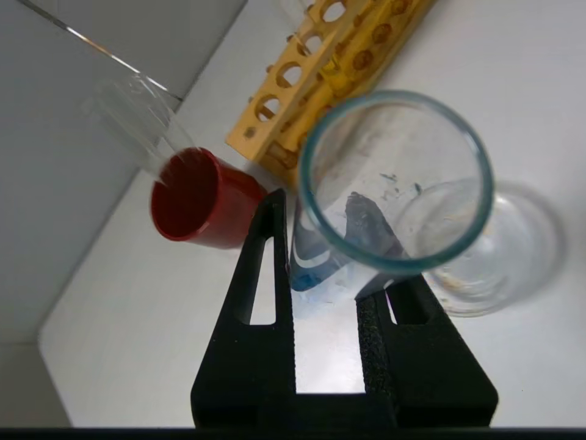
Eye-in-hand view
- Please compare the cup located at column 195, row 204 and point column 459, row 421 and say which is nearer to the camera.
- Point column 459, row 421
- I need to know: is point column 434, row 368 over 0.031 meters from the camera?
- Yes
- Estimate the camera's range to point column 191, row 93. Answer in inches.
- 19.2 inches
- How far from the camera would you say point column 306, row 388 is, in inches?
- 13.5 inches
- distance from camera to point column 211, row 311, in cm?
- 40.8 centimeters
